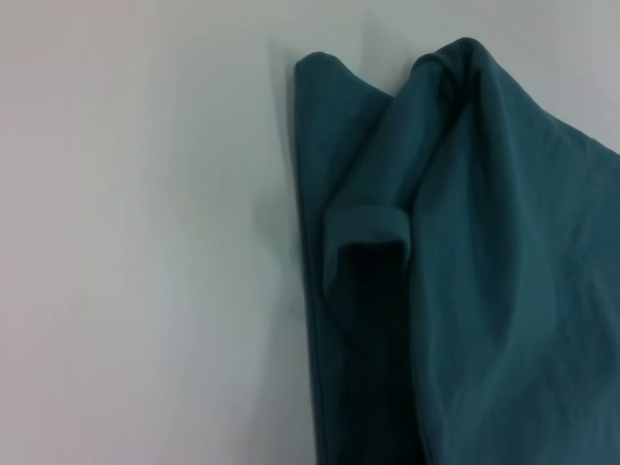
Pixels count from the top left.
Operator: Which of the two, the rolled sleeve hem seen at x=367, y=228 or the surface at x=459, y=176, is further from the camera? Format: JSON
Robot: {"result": "surface at x=459, y=176"}
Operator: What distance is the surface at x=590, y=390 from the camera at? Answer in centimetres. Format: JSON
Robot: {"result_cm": 29.5}
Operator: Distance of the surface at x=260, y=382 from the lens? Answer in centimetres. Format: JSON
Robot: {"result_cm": 19.7}
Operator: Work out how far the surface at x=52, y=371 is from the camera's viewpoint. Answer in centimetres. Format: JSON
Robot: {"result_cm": 16.1}
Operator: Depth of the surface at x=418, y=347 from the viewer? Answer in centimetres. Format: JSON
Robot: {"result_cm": 21.0}
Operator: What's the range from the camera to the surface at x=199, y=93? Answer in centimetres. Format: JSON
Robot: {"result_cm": 22.7}
